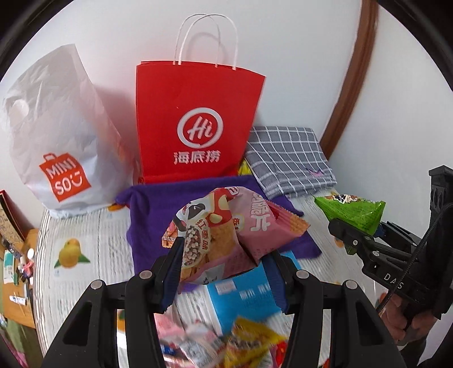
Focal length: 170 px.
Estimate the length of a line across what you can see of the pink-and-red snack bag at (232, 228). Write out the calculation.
Actual size ≈ 5.5 cm
Opposite edges: (213, 190), (252, 268)
Size in pixels = √((252 - 213)² + (268 - 190)²) = 87 px
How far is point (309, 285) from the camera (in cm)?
6.3
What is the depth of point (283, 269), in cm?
7.8
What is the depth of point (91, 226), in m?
0.274
